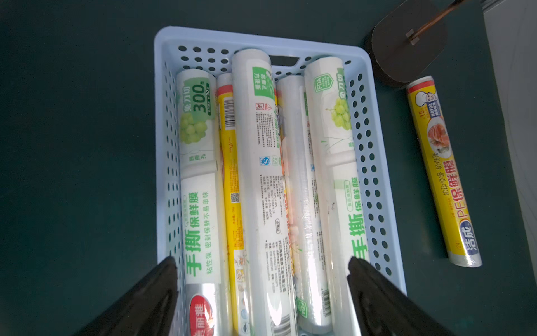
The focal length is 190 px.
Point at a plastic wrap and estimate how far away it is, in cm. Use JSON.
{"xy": [255, 174], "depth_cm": 18.9}
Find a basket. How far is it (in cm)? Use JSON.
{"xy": [261, 40], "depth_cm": 20.9}
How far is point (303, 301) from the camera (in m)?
0.225
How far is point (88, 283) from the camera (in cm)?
20.7
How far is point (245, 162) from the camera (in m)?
0.194
